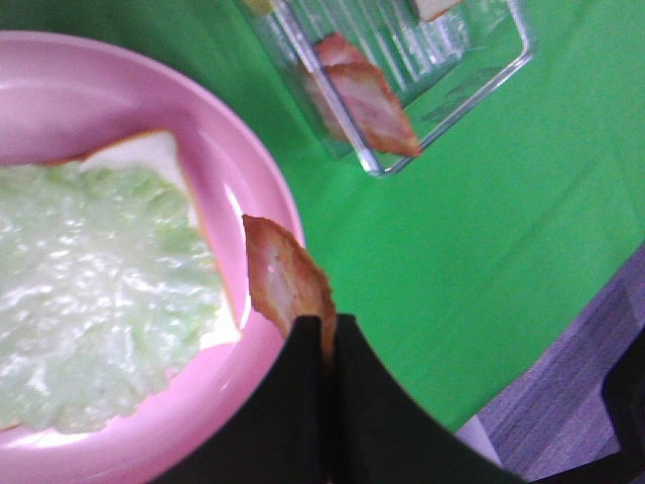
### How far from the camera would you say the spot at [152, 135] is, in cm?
21.5 centimetres

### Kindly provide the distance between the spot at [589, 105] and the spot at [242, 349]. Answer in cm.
32.9 centimetres

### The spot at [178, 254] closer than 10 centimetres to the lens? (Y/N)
N

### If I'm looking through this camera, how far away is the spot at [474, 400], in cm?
37.2 centimetres

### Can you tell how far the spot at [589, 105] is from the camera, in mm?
396 millimetres

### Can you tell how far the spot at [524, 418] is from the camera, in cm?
179.3 centimetres

